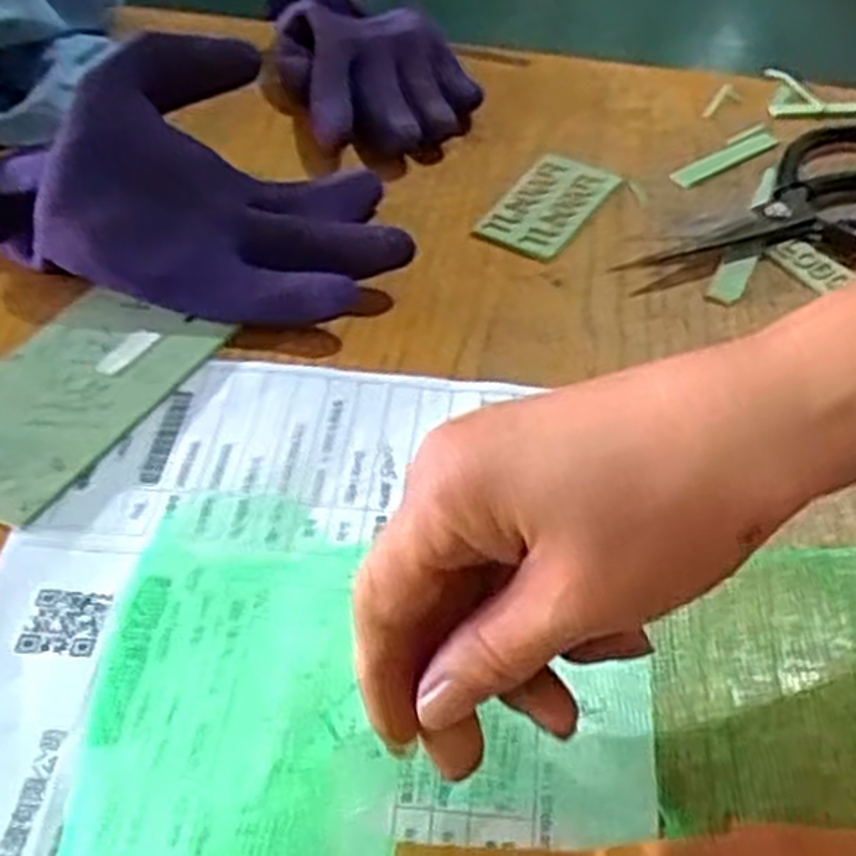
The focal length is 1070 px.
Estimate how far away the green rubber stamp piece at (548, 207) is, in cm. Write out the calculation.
Edges: (472, 232), (622, 179)
Physical size ~ 7.4 cm
Apparent size = sqrt((622 - 472)**2 + (232 - 179)**2) = 159 px
Distance = focal length * physical size / apparent size = 1070 * 7.4 / 159 = 49.8 cm
